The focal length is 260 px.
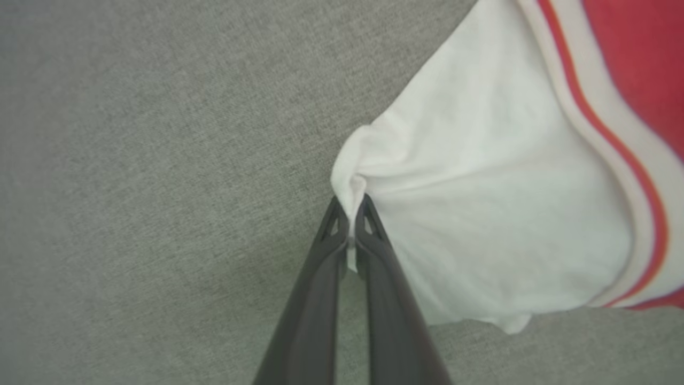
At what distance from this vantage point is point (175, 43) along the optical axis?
110 mm

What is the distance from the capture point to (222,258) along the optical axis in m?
0.117

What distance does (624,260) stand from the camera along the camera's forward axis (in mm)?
98

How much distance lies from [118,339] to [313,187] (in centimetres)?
13.5

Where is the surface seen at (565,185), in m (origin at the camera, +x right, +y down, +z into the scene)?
(0.088, 0.001, 0.100)

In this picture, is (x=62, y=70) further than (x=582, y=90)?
Yes

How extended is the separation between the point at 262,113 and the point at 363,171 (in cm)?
4.8

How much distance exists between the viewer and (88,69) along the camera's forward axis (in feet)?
0.382

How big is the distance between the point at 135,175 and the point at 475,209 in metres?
0.150

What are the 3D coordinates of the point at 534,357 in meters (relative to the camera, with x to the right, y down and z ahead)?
(0.085, 0.076, 0.109)

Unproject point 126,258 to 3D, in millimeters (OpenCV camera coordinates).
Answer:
(-105, 36, 124)

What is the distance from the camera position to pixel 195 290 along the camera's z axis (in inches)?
4.76

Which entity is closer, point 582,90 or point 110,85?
point 582,90

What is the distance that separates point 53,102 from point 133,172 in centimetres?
5.8

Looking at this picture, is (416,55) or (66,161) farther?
(66,161)

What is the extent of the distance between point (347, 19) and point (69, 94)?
0.137 m

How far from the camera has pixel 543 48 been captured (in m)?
0.095

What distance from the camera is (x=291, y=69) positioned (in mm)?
105

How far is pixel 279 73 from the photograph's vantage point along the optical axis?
4.16 inches

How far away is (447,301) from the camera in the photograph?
109 mm

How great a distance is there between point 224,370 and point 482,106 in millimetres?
167
